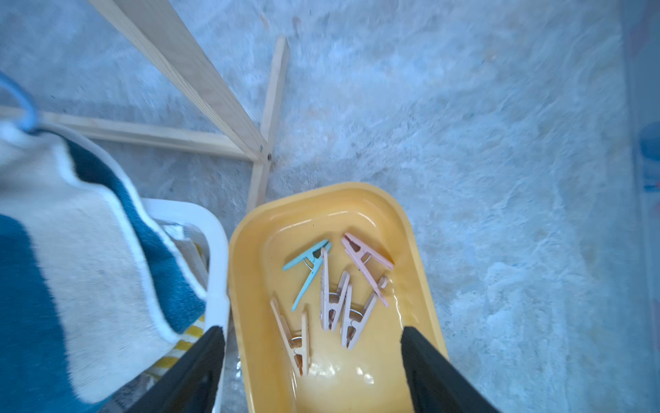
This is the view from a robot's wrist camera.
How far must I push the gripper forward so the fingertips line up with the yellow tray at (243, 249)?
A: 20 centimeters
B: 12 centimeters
B
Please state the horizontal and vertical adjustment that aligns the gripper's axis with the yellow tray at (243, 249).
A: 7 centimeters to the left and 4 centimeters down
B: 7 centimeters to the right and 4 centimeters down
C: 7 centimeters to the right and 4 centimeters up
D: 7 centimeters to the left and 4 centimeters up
A
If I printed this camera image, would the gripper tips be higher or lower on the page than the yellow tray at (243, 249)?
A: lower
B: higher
A
